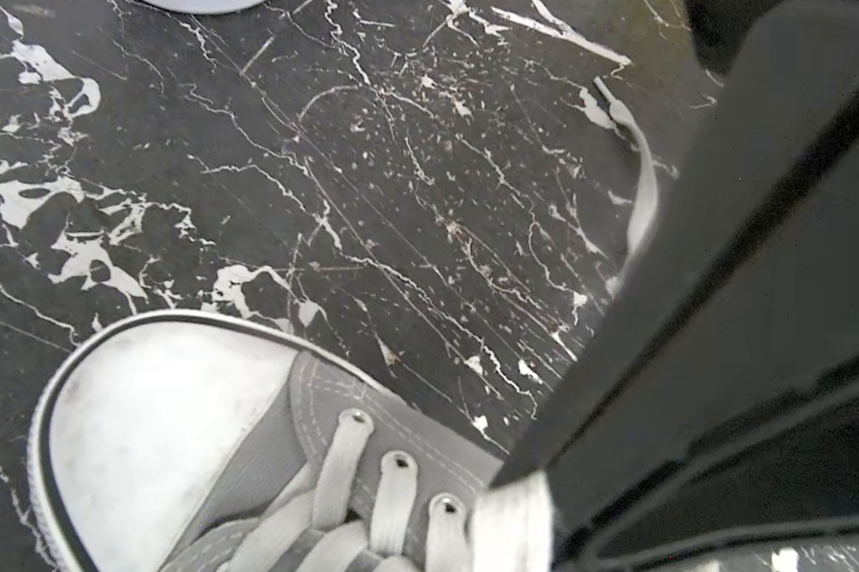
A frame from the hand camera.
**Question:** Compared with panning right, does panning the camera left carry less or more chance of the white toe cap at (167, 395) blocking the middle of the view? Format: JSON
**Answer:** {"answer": "more"}

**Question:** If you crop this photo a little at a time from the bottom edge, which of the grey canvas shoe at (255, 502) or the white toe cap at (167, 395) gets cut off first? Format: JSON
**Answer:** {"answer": "the grey canvas shoe"}

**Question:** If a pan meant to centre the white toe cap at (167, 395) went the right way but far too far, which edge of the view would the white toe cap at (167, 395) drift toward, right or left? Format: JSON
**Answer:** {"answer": "right"}

